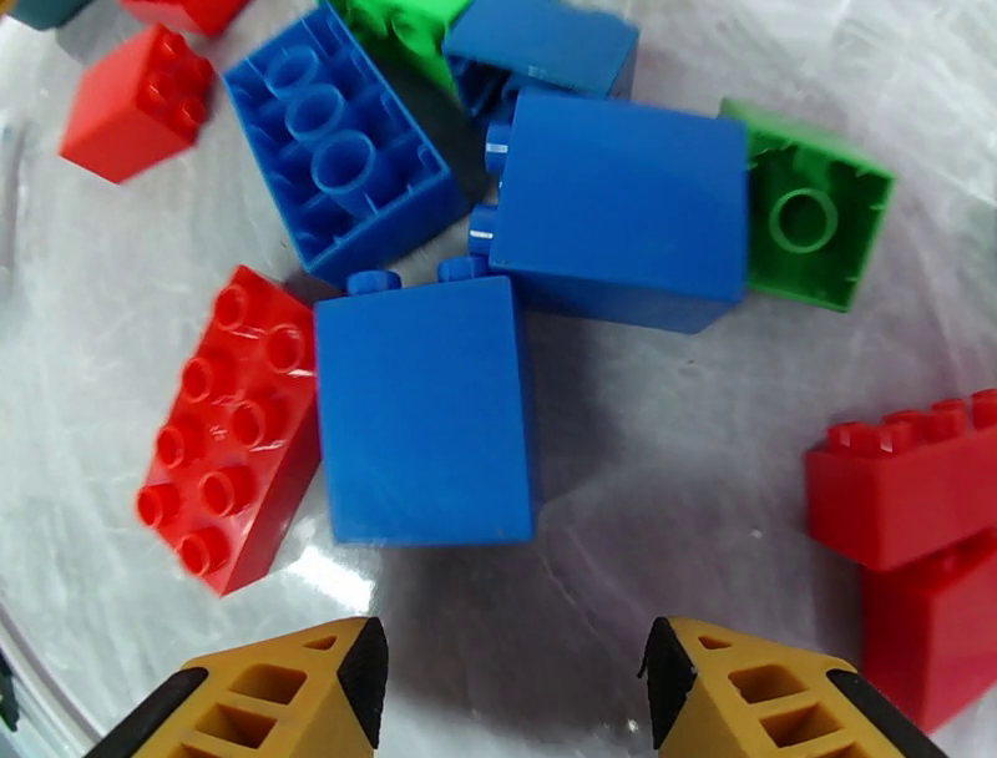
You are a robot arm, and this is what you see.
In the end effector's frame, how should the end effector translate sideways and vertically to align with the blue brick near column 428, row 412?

Move 1.4 centimeters left and 4.6 centimeters up.

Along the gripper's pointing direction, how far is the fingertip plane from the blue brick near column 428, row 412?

Something like 0.8 centimeters.

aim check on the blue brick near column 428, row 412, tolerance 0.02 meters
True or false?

False.

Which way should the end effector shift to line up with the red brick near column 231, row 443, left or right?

Looks like left.

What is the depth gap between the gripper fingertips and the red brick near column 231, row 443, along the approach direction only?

2.0 centimeters or so.

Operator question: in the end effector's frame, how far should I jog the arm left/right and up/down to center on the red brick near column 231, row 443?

It's 5.8 centimeters left and 3.1 centimeters up in the gripper's frame.

